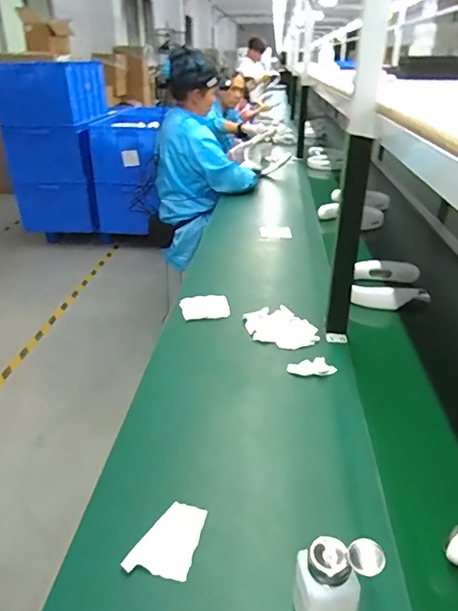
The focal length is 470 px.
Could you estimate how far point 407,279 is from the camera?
3.997 ft

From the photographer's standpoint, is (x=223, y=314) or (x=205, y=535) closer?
(x=205, y=535)

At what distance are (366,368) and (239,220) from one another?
4.202ft

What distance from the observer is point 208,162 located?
6.351 ft

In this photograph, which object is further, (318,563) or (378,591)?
(378,591)

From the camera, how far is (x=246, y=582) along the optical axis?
1.718 feet

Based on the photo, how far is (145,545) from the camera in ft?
1.82

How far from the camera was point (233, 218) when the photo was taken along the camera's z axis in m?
2.00

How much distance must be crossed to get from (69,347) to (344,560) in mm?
2052

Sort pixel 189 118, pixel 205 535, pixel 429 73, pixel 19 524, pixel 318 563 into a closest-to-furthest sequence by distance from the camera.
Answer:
1. pixel 318 563
2. pixel 205 535
3. pixel 19 524
4. pixel 189 118
5. pixel 429 73

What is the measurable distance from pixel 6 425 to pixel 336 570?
1740 millimetres

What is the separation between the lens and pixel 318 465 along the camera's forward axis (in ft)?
2.25

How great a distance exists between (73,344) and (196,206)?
0.91m

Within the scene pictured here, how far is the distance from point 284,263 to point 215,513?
882 millimetres

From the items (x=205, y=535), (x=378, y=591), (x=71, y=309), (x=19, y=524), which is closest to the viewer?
(x=378, y=591)

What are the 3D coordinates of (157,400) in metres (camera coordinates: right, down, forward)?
(-0.122, 0.162, 0.805)

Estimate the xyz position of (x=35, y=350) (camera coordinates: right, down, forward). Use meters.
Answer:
(-0.931, 0.218, 2.273)

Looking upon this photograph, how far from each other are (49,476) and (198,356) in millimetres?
1104

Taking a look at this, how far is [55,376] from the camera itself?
83.17 inches

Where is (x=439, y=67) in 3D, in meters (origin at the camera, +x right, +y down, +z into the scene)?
(0.983, -1.107, 2.163)

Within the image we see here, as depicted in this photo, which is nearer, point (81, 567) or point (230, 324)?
point (81, 567)

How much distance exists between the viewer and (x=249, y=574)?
1.745ft

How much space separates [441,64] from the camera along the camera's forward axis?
2173mm
